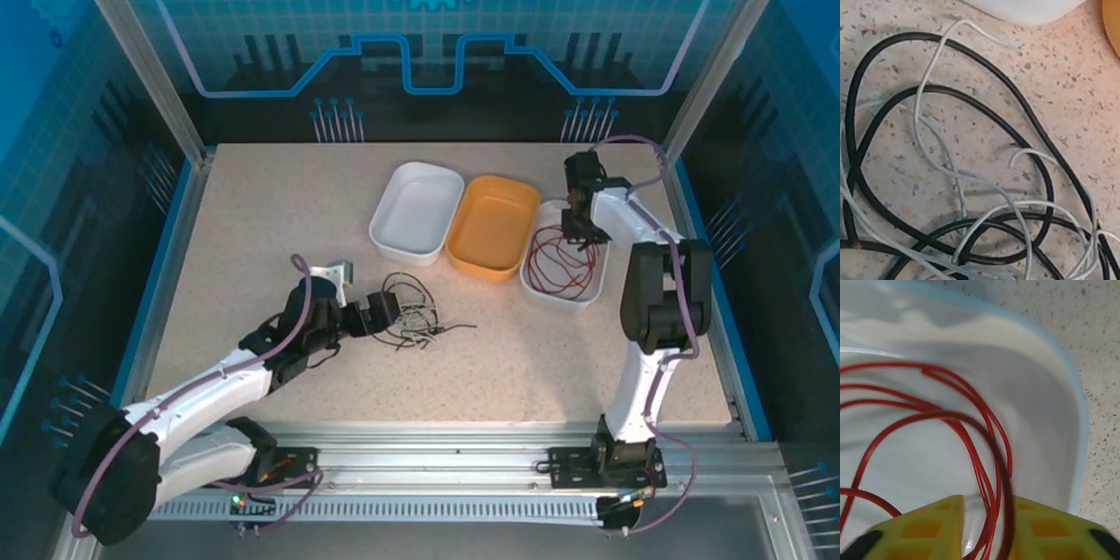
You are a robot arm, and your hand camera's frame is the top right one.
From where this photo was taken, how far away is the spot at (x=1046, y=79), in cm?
26.6
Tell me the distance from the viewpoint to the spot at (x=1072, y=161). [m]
0.256
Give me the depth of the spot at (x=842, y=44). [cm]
21.8
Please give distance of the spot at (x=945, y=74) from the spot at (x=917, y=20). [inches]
1.0
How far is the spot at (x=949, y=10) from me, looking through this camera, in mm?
250
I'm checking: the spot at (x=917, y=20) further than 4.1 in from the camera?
Yes
